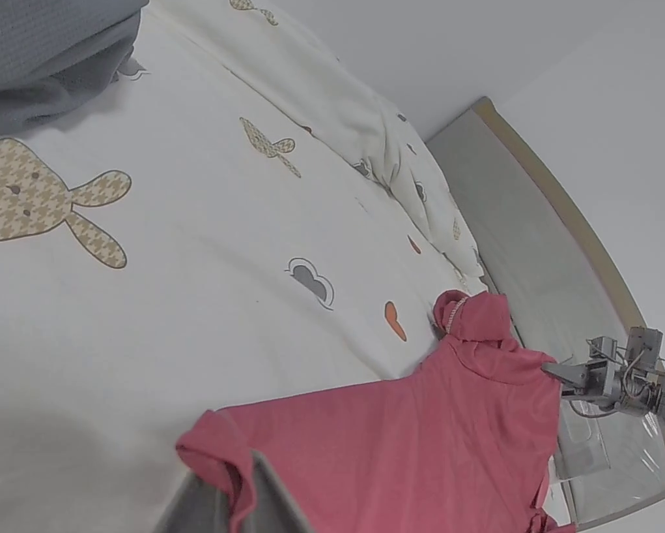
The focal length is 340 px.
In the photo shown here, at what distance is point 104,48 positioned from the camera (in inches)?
5.16

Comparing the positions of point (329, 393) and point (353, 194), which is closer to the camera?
point (329, 393)

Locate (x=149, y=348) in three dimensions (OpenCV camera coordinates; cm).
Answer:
(-7.3, 3.4, 12.1)

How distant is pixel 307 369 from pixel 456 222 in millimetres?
627

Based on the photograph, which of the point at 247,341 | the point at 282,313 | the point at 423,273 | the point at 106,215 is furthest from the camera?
the point at 423,273

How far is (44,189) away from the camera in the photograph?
11.1 centimetres

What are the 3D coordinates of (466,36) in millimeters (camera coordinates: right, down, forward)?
(512, -778, 1065)

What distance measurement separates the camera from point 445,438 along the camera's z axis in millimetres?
264

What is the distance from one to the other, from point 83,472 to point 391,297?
0.331 meters

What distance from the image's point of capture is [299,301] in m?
0.226

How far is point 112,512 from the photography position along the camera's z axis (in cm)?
7.7

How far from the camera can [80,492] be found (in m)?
0.073

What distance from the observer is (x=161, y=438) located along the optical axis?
106 mm

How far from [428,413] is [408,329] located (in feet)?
0.392

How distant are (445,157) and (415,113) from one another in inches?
9.02

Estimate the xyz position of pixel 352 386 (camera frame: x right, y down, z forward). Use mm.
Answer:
(15, 75, 211)

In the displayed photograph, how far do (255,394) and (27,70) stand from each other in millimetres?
183

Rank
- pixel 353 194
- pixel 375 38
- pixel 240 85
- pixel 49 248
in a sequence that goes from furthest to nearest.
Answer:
1. pixel 375 38
2. pixel 353 194
3. pixel 240 85
4. pixel 49 248

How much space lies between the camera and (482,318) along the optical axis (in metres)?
0.395

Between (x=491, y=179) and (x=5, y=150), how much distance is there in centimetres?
141.0

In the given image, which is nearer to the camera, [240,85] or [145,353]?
[145,353]

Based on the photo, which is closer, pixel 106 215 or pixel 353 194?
pixel 106 215

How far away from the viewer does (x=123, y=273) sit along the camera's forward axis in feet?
0.421
